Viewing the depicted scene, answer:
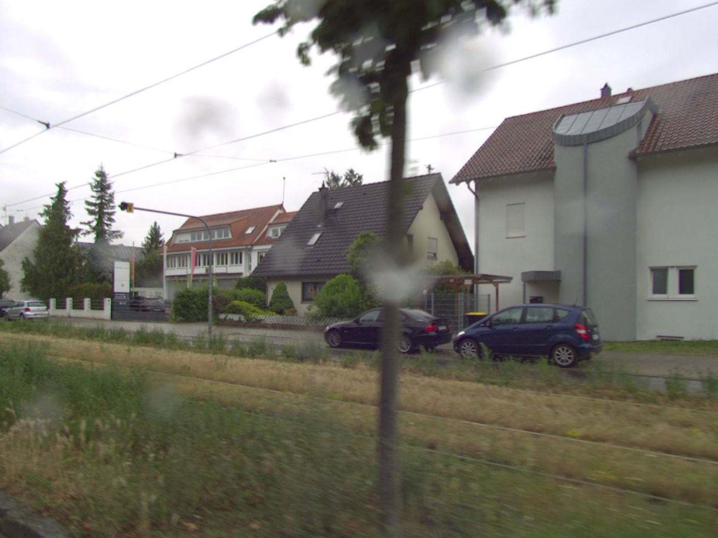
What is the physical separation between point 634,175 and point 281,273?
63.4 ft

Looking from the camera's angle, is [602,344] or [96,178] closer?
[602,344]

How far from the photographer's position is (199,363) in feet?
42.6

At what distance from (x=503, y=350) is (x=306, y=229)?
22.9 metres

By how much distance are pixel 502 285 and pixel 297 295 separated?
1317 centimetres

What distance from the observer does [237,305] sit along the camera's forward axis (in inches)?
1149

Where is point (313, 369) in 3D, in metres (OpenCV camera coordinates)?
(-1.01, 2.15, 12.05)

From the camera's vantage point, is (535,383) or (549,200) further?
(549,200)

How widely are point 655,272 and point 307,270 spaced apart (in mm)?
17545

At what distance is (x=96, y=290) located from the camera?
3916 cm

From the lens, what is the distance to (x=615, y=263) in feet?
71.0

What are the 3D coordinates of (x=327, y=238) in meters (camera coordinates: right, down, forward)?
(-2.00, -1.86, 34.34)

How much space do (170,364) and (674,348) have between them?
16.6 m

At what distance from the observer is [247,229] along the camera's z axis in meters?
68.2

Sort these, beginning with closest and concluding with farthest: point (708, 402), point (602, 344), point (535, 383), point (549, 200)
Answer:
1. point (708, 402)
2. point (535, 383)
3. point (602, 344)
4. point (549, 200)

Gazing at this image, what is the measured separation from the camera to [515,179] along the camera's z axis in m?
25.4

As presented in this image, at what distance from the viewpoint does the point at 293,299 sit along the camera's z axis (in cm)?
3310

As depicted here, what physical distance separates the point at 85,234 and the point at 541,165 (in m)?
34.3

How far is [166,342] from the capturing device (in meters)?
17.0

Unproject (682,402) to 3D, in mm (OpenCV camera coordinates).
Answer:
(4846, 1964, 8828)

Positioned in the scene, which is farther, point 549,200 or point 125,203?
point 549,200

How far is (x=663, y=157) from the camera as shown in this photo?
22.1 m

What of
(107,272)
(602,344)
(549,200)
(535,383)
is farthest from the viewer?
(107,272)
